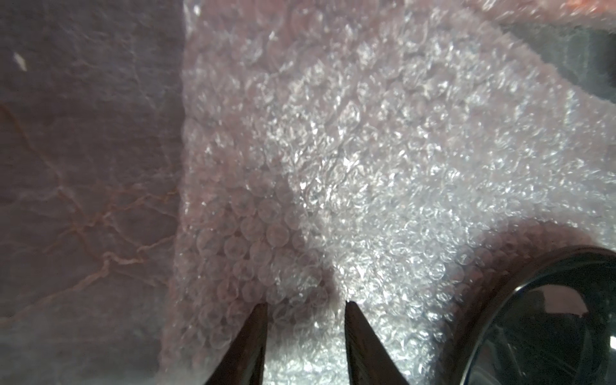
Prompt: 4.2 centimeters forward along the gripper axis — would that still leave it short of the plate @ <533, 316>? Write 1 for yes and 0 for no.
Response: 0

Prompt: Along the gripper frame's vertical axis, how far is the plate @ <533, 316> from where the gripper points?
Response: Down by 2.9 centimeters.

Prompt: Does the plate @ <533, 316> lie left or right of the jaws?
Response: Right.

